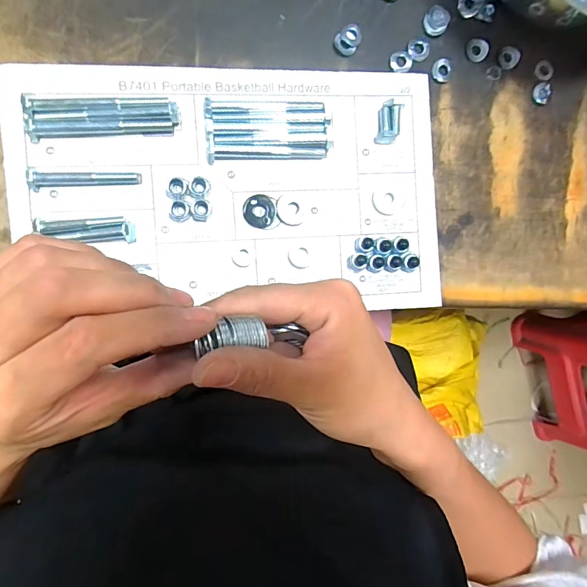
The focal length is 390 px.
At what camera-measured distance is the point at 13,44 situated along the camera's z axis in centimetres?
33.2

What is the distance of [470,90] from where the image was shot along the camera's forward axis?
390 millimetres

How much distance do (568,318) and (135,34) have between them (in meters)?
1.27

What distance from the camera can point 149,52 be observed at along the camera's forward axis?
1.139 ft

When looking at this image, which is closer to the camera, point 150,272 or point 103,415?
point 103,415

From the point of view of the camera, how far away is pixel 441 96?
0.39 m

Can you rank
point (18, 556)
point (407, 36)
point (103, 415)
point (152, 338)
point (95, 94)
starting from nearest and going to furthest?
point (152, 338) < point (103, 415) < point (18, 556) < point (95, 94) < point (407, 36)

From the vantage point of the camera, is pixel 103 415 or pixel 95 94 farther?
pixel 95 94

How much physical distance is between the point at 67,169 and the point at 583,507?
5.484ft

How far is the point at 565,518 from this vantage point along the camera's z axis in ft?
4.14

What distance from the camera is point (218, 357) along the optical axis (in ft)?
0.48

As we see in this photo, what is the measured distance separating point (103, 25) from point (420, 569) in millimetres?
458

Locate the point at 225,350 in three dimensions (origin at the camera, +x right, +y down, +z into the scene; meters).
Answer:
(-0.026, 0.022, 0.149)

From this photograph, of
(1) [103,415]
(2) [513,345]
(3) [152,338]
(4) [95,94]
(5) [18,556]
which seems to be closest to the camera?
(3) [152,338]

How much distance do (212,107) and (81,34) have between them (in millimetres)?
129

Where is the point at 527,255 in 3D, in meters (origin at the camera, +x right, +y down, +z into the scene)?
(0.240, -0.039, 0.403)

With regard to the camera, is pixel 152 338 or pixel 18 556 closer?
pixel 152 338

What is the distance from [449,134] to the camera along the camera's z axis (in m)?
0.39

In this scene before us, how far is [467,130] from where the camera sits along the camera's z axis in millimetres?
390

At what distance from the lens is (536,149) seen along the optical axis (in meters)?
0.40

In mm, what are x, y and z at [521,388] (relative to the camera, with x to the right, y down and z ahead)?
(703, 292, 1207)

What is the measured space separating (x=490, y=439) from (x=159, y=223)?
1.23 m

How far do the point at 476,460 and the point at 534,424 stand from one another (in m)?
0.25
